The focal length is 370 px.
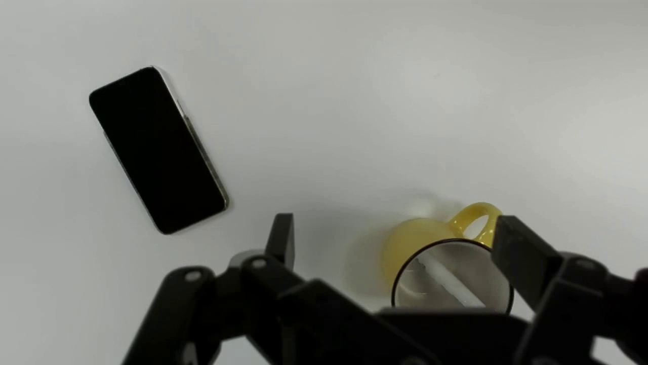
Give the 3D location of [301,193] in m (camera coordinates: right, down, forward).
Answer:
(-0.024, 0.009, 0.361)

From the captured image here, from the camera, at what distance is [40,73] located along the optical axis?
1.096 ft

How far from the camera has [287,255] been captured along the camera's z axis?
5.15 inches

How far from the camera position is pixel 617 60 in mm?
349

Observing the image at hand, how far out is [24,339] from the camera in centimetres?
37.7

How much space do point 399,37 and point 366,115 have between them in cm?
7.5

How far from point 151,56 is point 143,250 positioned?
0.604ft

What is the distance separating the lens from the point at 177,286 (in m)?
0.103

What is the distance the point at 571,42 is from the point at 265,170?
0.310 m

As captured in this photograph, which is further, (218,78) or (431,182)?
(431,182)

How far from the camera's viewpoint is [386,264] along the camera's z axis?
1.131ft

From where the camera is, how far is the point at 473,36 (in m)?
0.341

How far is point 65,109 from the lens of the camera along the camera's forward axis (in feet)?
1.116

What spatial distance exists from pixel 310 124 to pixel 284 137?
28 mm

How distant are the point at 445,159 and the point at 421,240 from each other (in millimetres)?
99

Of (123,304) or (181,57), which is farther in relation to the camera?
(123,304)

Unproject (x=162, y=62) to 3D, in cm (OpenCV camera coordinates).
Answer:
(-14.8, -11.0, 33.6)

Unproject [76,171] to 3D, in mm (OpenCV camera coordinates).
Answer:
(-235, -12, 350)

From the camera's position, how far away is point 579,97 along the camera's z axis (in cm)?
35.4

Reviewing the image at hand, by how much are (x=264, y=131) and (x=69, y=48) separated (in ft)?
0.609

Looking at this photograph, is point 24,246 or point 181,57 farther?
point 24,246
